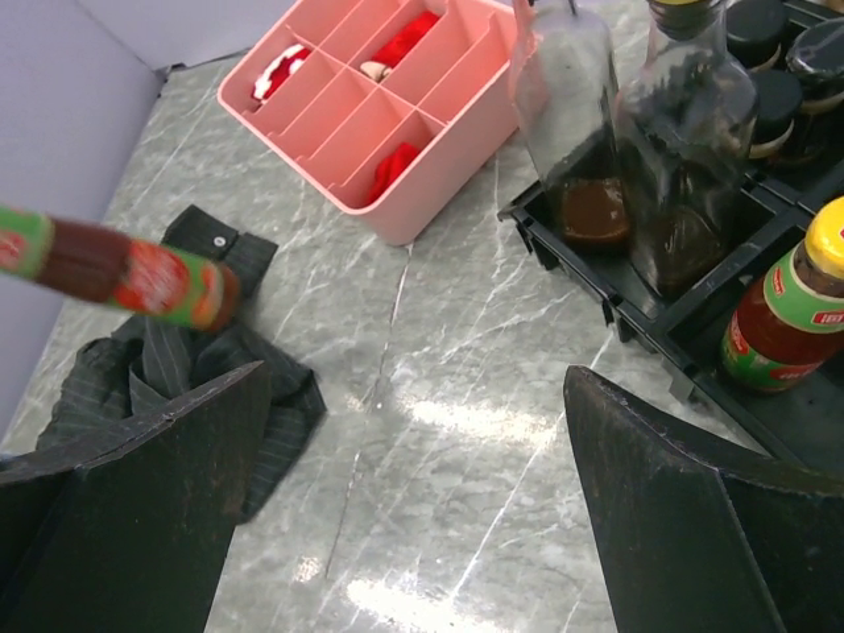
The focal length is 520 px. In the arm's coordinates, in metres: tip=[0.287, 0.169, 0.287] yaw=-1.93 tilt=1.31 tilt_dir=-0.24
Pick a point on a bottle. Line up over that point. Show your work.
Bottle: at (89, 263)
Where the gripper would land: (573, 475)
Gap right in the picture ≈ -0.233 m
Gap up in the picture ≈ 0.106 m
Picture right, in the arm's axes = (cos(yaw), sin(yaw)) = (cos(-1.93), sin(-1.93)) = (-0.352, -0.936)
Picture up, in the arm's axes = (-sin(yaw), cos(yaw)) = (0.936, -0.352)
Move = gap right × picture right + gap up × picture up = -0.233 × (-0.352, -0.936) + 0.106 × (0.936, -0.352) = (0.181, 0.181) m
Goal = tip + move = (0.287, 0.169) + (0.181, 0.181) = (0.468, 0.350) m
Distance to move = √(0.181² + 0.181²) = 0.256 m
Lined up already (within 0.02 m)? 0.256 ≥ 0.02, so no
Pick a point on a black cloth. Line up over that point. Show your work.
Black cloth: at (124, 375)
Where the gripper would land: (573, 475)
Gap right in the picture ≈ -0.366 m
Gap up in the picture ≈ 0.088 m
Picture right, in the arm's axes = (cos(yaw), sin(yaw)) = (cos(-1.93), sin(-1.93)) = (-0.352, -0.936)
Picture up, in the arm's axes = (-sin(yaw), cos(yaw)) = (0.936, -0.352)
Move = gap right × picture right + gap up × picture up = -0.366 × (-0.352, -0.936) + 0.088 × (0.936, -0.352) = (0.211, 0.312) m
Goal = tip + move = (0.287, 0.169) + (0.211, 0.312) = (0.498, 0.481) m
Distance to move = √(0.211² + 0.312²) = 0.377 m
Lined up already (within 0.02 m)? 0.377 ≥ 0.02, so no
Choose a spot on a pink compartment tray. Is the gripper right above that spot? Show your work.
Pink compartment tray: at (361, 115)
Where the gripper would land: (573, 475)
Gap right in the picture ≈ -0.162 m
Gap up in the picture ≈ 0.347 m
Picture right, in the arm's axes = (cos(yaw), sin(yaw)) = (cos(-1.93), sin(-1.93)) = (-0.352, -0.936)
Picture up, in the arm's axes = (-sin(yaw), cos(yaw)) = (0.936, -0.352)
Move = gap right × picture right + gap up × picture up = -0.162 × (-0.352, -0.936) + 0.347 × (0.936, -0.352) = (0.382, 0.029) m
Goal = tip + move = (0.287, 0.169) + (0.382, 0.029) = (0.669, 0.198) m
Distance to move = √(0.382² + 0.029²) = 0.383 m
Lined up (within 0.02 m)? 0.383 ≥ 0.02, so no
